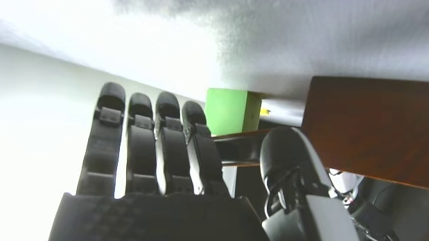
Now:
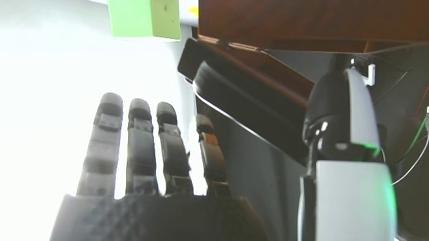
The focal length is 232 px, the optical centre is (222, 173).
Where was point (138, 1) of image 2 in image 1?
[232, 110]
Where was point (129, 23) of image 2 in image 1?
[220, 125]
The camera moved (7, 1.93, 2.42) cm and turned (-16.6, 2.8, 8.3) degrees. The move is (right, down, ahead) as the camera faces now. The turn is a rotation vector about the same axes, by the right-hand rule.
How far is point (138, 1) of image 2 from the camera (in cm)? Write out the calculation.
In image 1: (232, 110)
Lens distortion: too large to triangulate
Depth by eye ≈ 23.7 cm
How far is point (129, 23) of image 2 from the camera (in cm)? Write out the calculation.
In image 1: (220, 125)
Lens distortion: small
With the camera's turn undone = (220, 125) rotated by (16.6, -2.8, -8.3) degrees = (195, 50)
Disparity in x = 195 - 129 = 66 px
Pixels from centre = 195 - 222 = -27 px
Depth = (focal length * move right - pixels from centre * move ahead) / disparity = (232 * 7 - (-27) * 2.42) / 66 = (1624 - (-65.34)) / 66 = 1689.34 / 66 = 25.6 cm
